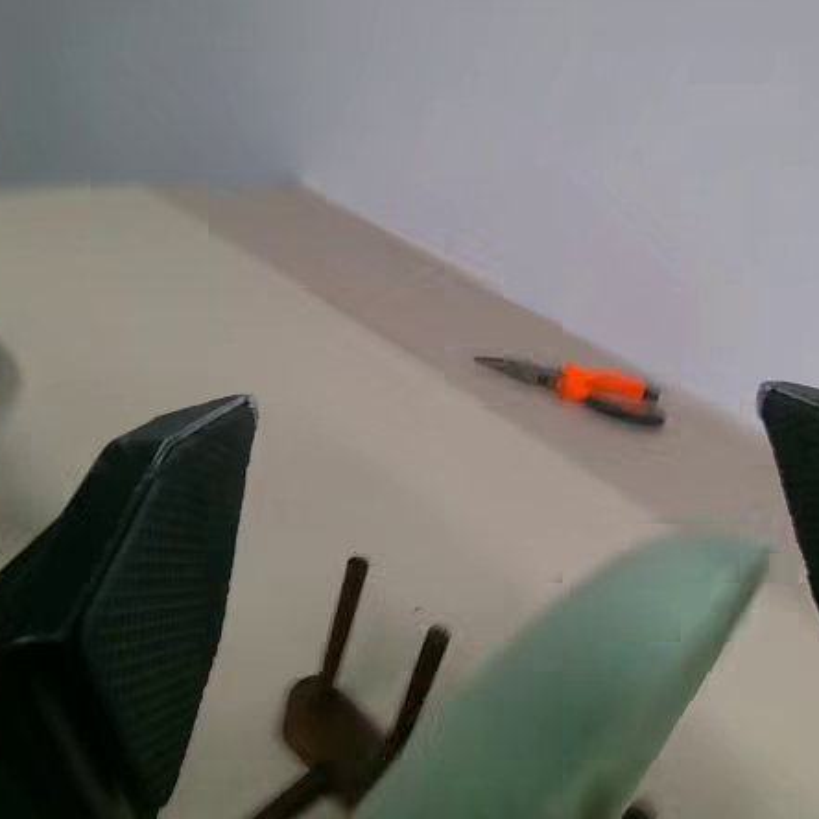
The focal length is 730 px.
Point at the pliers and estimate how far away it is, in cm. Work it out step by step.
Location: (618, 395)
Endpoints: (504, 358), (661, 410)
Size in pixels = √((661 - 504)² + (410 - 358)²) = 165 px
Physical size ≈ 13.9 cm
Distance = focal length · physical size / size in pixels = 730 · 13.9 / 165 = 61.5 cm
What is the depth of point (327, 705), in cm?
28.4
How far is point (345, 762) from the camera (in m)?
0.272
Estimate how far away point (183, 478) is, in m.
0.075
